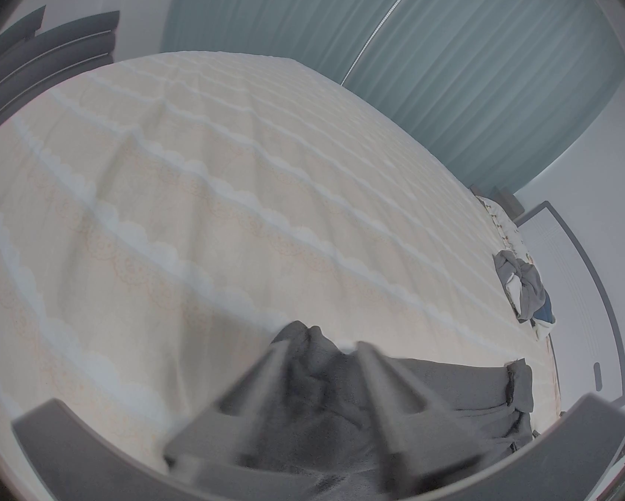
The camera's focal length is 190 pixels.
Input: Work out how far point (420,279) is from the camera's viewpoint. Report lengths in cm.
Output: 21.5 centimeters
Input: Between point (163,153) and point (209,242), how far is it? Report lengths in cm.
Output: 10.5 centimeters
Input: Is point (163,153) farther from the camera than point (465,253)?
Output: no
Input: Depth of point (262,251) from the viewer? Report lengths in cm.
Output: 14.1 centimeters
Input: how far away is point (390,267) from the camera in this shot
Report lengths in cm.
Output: 19.9 centimeters
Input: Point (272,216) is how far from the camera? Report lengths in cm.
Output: 16.1 centimeters
